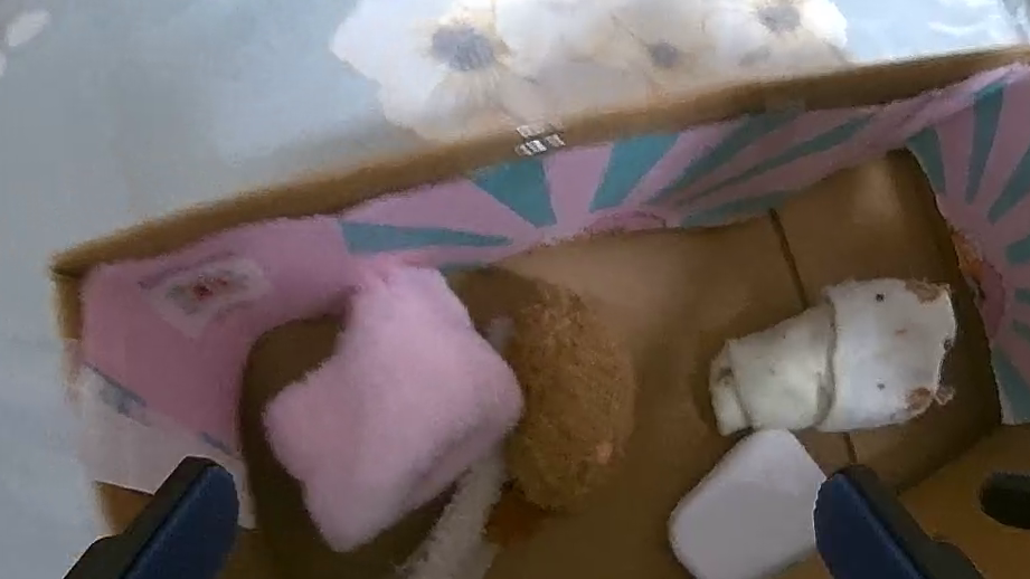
Someone faces the lens and wants the white patterned sock roll. Starting from the pink fluffy sock near [395, 415], which way should they reach, their left or right?
Answer: left
If I push the white patterned sock roll from its left side, will it move toward the centre or away from the centre of the photo?
Answer: away from the centre
Which horizontal direction in the image must a gripper holding the brown plush toy go to deliver it to the pink fluffy sock near [395, 415], right or left?
Answer: left
